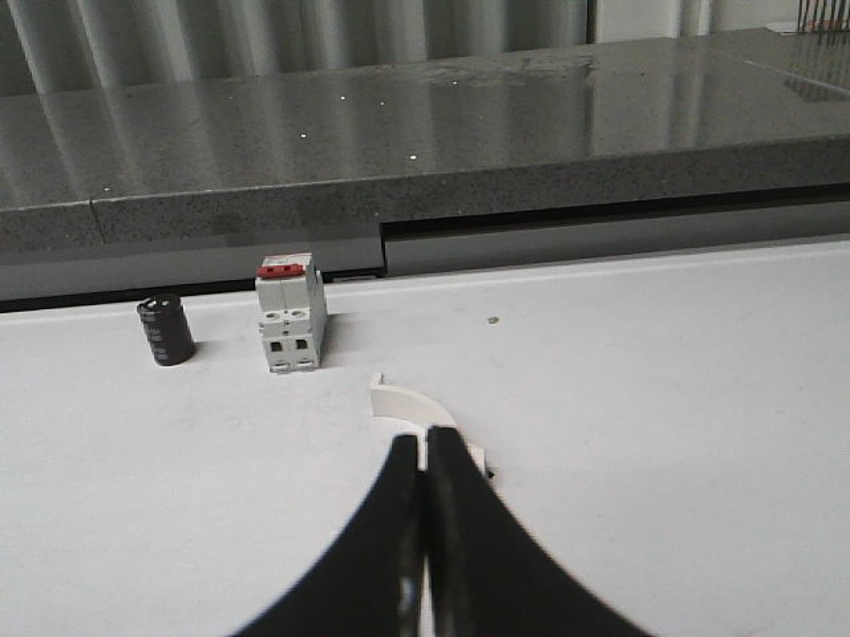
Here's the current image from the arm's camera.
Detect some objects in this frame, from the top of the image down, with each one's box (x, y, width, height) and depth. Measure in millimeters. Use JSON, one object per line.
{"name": "black cylinder", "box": [137, 295, 58, 71], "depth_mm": 464}
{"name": "white curved plastic part", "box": [371, 373, 115, 101], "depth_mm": 401}

